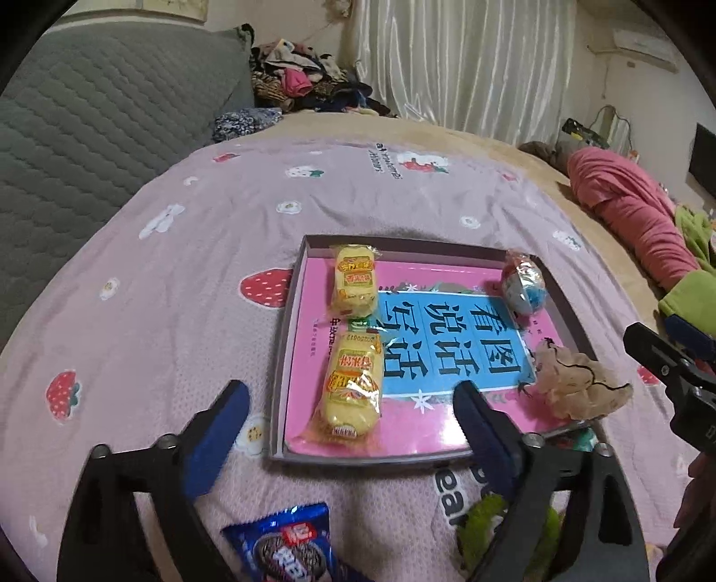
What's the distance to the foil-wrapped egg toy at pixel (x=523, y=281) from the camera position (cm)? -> That's 24.7 centimeters.
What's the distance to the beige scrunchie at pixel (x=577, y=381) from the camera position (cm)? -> That's 16.5 centimeters.
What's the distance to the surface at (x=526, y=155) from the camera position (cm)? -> That's 107.1 centimeters.
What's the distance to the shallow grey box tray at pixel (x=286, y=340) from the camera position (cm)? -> That's 21.1 centimeters.
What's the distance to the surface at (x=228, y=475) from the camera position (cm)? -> That's 15.1 centimeters.
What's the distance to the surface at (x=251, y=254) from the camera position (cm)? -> That's 30.6 centimeters.
